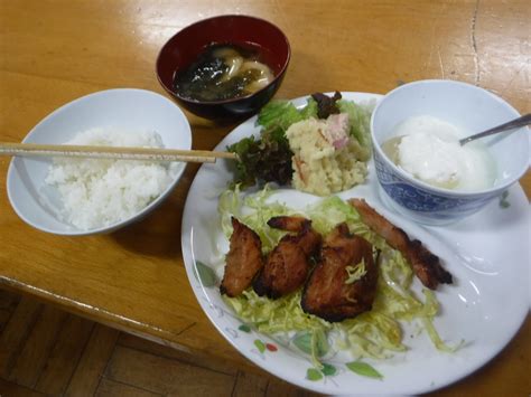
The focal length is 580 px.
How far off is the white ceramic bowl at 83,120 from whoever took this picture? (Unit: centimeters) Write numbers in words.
forty-two centimetres

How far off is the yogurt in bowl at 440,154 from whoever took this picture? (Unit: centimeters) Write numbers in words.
thirty-five centimetres

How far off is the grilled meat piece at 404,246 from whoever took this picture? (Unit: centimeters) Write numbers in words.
thirty-five centimetres

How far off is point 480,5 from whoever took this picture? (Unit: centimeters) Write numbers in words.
fifty-one centimetres

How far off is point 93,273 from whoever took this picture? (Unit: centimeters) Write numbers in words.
thirty-seven centimetres

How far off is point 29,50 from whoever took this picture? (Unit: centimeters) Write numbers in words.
fifty-three centimetres

